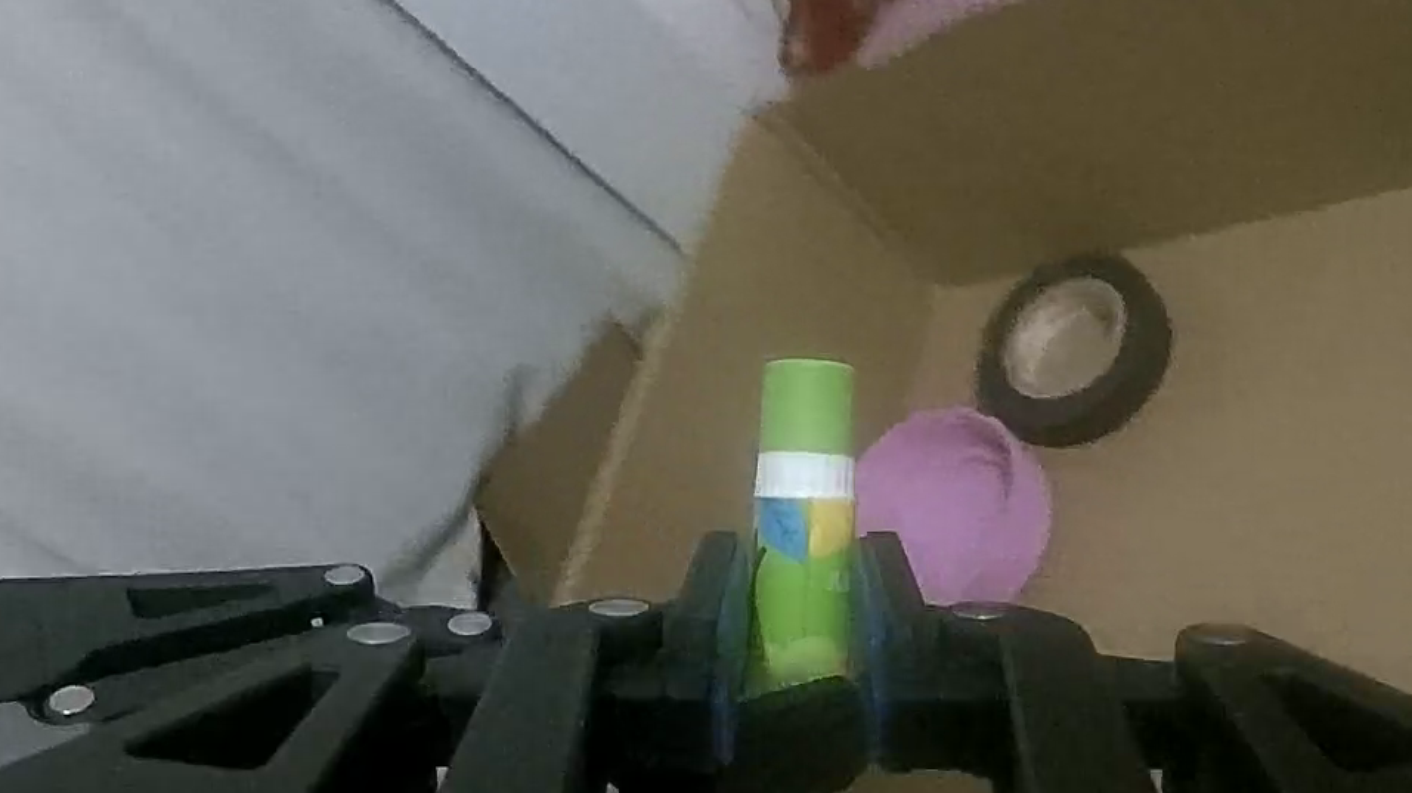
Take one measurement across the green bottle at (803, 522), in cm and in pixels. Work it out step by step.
True span ≈ 1.3 cm
Edge pixels: (756, 522), (852, 524)
Apparent span = √((852 - 756)² + (524 - 522)²) = 96 px
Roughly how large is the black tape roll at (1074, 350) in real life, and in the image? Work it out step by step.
True span ≈ 6.3 cm
Edge pixels: (1010, 428), (1140, 273)
Apparent span = √((1140 - 1010)² + (428 - 273)²) = 202 px
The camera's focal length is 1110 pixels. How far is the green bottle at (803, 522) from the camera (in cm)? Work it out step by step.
Depth = focal length · true span / apparent span = 1110 · 1.3 / 96 = 15.0 cm
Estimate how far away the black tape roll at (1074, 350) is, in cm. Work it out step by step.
Depth = focal length · true span / apparent span = 1110 · 6.3 / 202 = 34.6 cm
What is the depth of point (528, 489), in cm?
126.0
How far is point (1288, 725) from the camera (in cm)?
7.2
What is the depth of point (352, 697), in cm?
7.6
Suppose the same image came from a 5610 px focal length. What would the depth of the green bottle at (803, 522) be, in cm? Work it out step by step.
Depth = focal length · true span / apparent span = 5610 · 1.3 / 96 = 76.0 cm
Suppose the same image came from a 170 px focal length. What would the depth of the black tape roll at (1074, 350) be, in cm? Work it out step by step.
Depth = focal length · true span / apparent span = 170 · 6.3 / 202 = 5.3 cm
